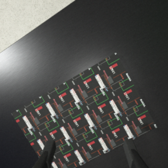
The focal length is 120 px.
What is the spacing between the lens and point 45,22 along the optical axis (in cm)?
22.8

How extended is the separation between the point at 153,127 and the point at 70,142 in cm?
16.5

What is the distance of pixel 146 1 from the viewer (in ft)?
0.667

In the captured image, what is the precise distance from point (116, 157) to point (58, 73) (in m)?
0.212

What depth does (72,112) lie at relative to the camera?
227 millimetres

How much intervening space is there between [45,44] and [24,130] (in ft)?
0.581

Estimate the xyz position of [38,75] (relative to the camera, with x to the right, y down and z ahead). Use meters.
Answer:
(-0.091, -0.016, 0.240)

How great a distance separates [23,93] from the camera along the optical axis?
0.247 meters

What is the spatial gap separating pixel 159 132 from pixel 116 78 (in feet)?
0.466

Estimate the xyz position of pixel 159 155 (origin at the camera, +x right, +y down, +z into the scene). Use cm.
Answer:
(15.6, 14.6, 22.6)

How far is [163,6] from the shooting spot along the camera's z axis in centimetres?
20.1

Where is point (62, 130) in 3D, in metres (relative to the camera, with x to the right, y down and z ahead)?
(-0.043, 0.093, 0.233)

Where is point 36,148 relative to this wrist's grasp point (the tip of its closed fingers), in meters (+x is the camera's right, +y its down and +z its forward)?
(-0.103, 0.072, 0.129)

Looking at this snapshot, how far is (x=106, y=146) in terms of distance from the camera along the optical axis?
0.741 feet

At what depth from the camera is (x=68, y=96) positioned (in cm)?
22.5

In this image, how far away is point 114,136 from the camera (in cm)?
22.2

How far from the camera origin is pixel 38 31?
232mm

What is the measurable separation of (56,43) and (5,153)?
0.262m

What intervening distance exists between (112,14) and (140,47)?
8.1 cm

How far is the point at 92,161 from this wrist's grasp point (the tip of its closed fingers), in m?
0.167
